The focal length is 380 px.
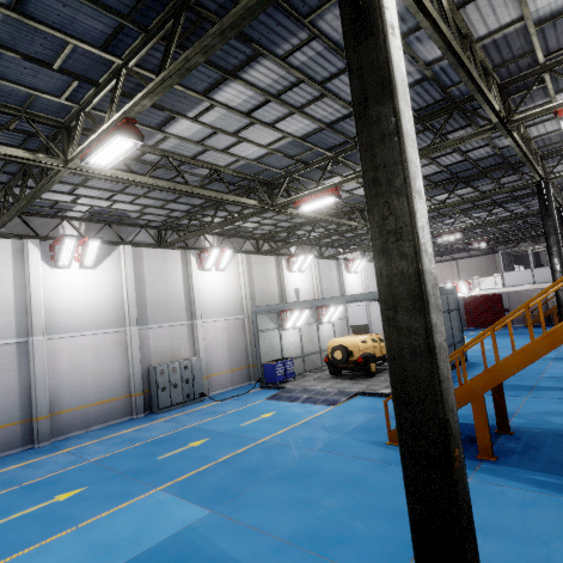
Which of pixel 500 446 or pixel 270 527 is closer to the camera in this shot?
pixel 270 527

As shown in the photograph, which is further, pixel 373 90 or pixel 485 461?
pixel 485 461

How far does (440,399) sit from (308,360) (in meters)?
21.7

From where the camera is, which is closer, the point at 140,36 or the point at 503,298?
the point at 140,36

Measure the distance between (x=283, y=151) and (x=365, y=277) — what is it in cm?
2530

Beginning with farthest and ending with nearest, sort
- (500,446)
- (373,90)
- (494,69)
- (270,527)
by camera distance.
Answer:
1. (500,446)
2. (494,69)
3. (270,527)
4. (373,90)

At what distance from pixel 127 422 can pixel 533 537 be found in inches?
576

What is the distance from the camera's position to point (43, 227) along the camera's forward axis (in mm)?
15013

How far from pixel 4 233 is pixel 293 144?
11.4 meters

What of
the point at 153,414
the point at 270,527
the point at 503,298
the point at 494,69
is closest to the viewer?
the point at 270,527

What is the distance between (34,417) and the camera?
1367cm

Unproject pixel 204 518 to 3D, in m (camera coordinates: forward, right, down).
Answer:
(7.84, -1.62, 4.91)

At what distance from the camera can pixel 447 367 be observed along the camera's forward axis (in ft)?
12.0

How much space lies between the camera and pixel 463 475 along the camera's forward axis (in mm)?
3560

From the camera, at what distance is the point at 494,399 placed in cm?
1163

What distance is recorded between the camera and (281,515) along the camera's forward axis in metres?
7.76

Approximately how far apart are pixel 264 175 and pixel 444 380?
11.9 m

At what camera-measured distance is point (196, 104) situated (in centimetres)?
896

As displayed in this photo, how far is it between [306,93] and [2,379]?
46.1 feet

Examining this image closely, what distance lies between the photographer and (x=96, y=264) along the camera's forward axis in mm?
16511

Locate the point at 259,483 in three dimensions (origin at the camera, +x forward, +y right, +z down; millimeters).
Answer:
(9293, -567, 4908)

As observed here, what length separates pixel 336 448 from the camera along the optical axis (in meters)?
11.2

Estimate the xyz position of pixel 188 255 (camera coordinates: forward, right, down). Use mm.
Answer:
(20473, -5166, -1439)
